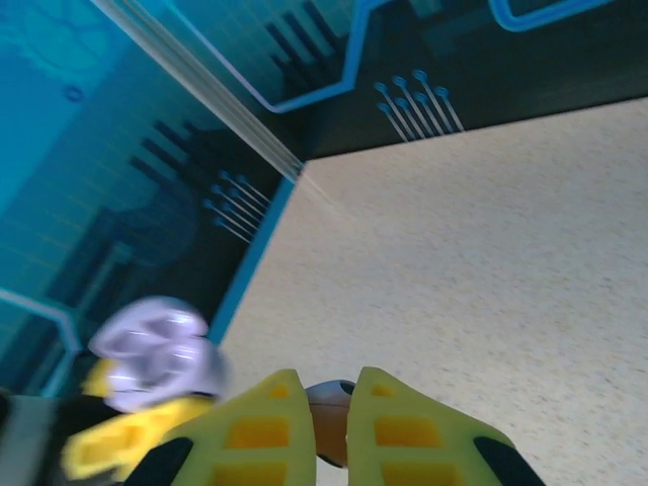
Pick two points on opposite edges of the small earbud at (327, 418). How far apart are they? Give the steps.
Real size ≈ 1.7 cm
Edge pixels: (323, 459), (331, 381)
Size in pixels = √((331 − 323)² + (459 − 381)²) = 78 px
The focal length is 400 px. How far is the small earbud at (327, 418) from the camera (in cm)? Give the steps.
Depth = focal length × real size ÷ size in pixels = 400 × 1.7 ÷ 78 = 8.7 cm
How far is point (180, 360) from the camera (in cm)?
15.9
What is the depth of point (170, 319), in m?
0.162
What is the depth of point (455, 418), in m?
0.068
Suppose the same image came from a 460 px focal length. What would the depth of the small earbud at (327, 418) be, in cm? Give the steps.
Depth = focal length × real size ÷ size in pixels = 460 × 1.7 ÷ 78 = 10.0 cm
